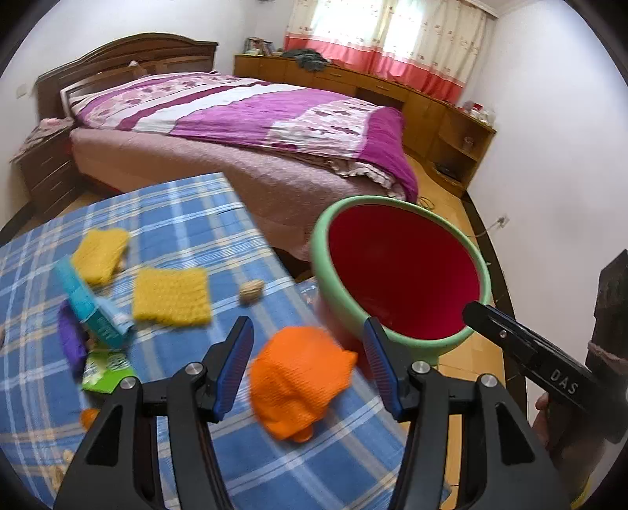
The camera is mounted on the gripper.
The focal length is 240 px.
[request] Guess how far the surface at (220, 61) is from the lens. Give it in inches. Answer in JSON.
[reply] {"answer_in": 82.7}
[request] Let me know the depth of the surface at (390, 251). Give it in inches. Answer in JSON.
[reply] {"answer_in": 16.3}
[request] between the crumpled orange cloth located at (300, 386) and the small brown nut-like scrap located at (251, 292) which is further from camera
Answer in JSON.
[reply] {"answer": "small brown nut-like scrap"}
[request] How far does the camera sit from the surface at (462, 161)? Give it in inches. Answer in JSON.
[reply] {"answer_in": 78.4}
